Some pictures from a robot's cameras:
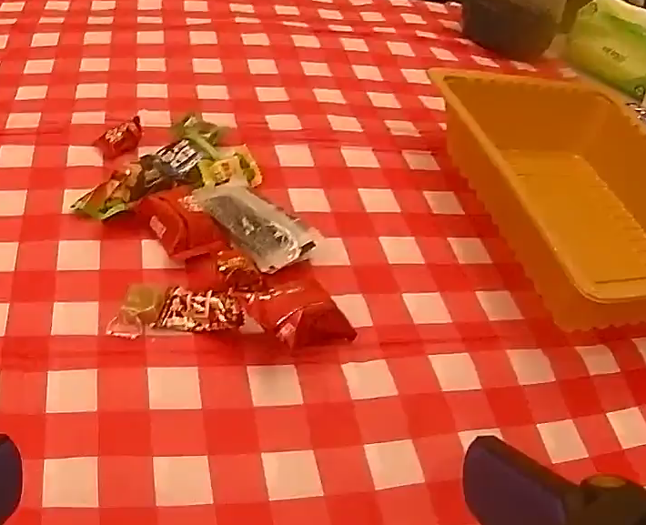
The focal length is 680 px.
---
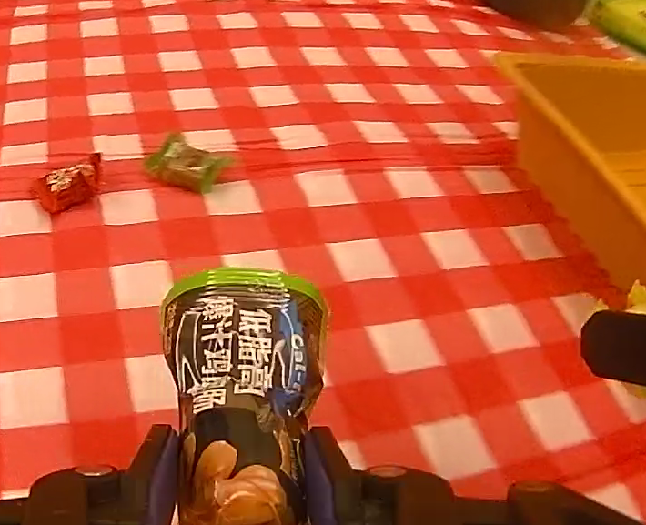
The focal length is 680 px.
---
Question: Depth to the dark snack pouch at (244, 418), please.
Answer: 14.5 centimeters

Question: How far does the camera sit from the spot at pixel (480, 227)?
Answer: 37.7 centimeters

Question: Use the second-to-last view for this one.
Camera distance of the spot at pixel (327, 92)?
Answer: 62.8 centimeters

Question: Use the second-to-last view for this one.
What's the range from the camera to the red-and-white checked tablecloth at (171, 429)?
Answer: 33.1 centimeters

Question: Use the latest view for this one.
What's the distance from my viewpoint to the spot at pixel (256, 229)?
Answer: 34.2 centimeters

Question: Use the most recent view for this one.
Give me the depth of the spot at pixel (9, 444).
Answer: 23.2 centimeters

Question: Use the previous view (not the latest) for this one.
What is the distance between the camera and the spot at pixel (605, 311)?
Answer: 41.1 centimeters

